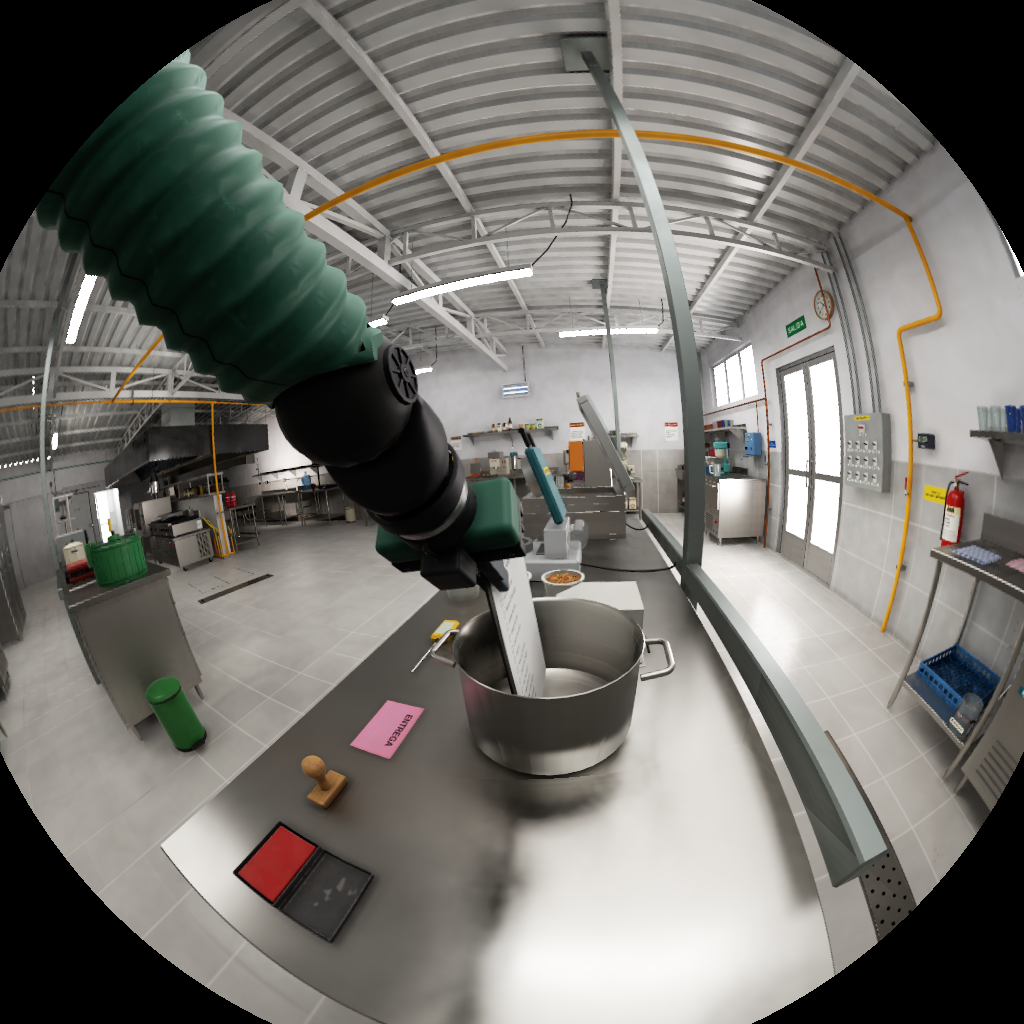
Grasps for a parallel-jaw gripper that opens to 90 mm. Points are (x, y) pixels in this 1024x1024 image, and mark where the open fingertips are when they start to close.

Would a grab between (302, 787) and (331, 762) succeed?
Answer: Yes

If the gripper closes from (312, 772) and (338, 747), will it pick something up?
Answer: No

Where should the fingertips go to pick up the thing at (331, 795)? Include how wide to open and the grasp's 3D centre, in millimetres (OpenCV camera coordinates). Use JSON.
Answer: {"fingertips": [[303, 790], [331, 760]], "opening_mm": 64, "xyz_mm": [-249, 337, 293]}

